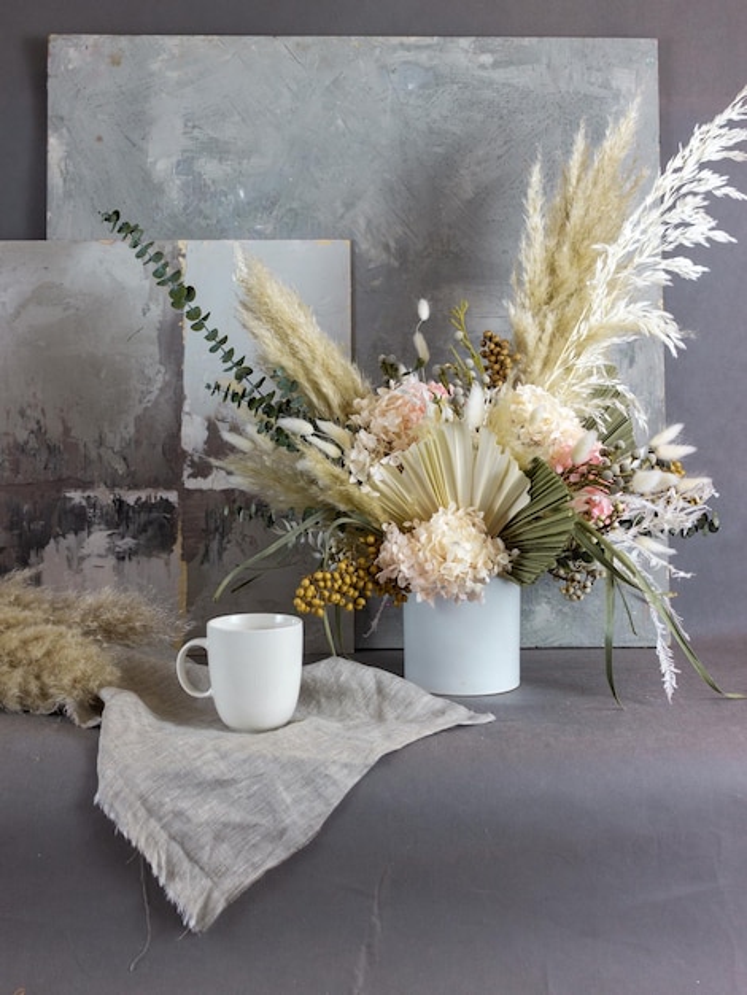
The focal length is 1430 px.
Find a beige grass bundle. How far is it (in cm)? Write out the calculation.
Position in the image: (296, 344)
Edge pixels: (237, 259), (350, 414)
Apparent span = sqrt((350 - 237)^2 + (414 - 259)^2) = 192 px
Physical span ≈ 17.6 cm
Depth = focal length * physical span / apparent span = 1430 * 17.6 / 192 = 131.1 cm
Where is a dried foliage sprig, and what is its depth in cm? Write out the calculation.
Position in the image: (216, 340)
Edge pixels: (112, 213), (290, 445)
Apparent span = sqrt((290 - 112)^2 + (445 - 213)^2) = 292 px
Physical span ≈ 27.5 cm
Depth = focal length * physical span / apparent span = 1430 * 27.5 / 292 = 134.7 cm
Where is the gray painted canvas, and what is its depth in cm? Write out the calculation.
Position in the image: (348, 169)
Edge pixels: (53, 69), (658, 355)
Apparent span = sqrt((658 - 53)^2 + (355 - 69)^2) = 669 px
Physical span ≈ 71.9 cm
Depth = focal length * physical span / apparent span = 1430 * 71.9 / 669 = 153.7 cm
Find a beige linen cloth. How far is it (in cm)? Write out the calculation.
Position in the image: (245, 778)
Edge pixels: (108, 816), (487, 714)
Apparent span = sqrt((487 - 108)^2 + (816 - 714)^2) = 392 px
Physical span ≈ 29.8 cm
Depth = focal length * physical span / apparent span = 1430 * 29.8 / 392 = 108.7 cm
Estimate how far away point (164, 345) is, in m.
1.513
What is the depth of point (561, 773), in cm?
111.7
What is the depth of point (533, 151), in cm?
153.9
